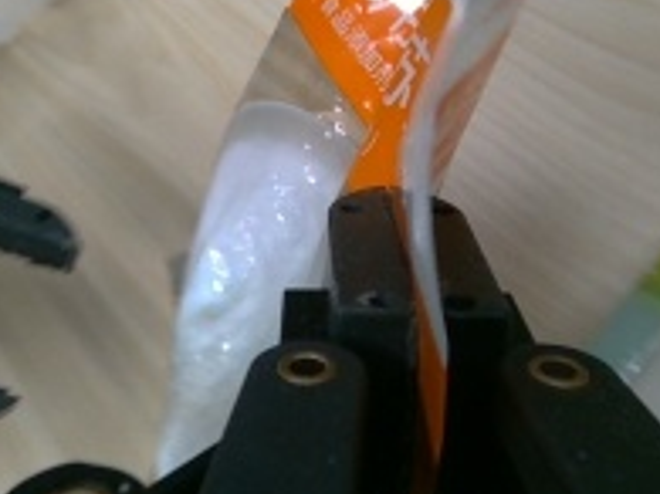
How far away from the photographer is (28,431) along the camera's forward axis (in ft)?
0.76

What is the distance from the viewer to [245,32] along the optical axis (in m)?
0.28

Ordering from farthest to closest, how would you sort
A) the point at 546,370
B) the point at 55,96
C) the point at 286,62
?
1. the point at 55,96
2. the point at 286,62
3. the point at 546,370

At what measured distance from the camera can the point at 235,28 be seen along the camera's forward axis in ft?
0.91

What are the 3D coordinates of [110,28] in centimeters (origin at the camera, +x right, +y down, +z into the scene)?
(-9.1, -9.0, 29.5)

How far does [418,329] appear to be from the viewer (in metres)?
0.08

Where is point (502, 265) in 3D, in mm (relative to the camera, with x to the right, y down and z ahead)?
(49, 5, 213)

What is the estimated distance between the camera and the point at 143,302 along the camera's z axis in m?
0.24

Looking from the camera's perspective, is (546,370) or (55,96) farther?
(55,96)

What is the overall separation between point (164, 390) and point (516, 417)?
0.573ft

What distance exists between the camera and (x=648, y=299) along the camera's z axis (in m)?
0.19

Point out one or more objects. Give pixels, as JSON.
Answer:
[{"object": "clear food bag", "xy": [394, 55]}]

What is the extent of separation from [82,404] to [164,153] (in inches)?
3.53

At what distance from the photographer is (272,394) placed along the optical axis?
0.07 metres

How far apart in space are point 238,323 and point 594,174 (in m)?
0.12

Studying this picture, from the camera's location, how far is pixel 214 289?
0.516 feet

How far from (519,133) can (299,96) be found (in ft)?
0.33

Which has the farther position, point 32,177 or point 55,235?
point 32,177
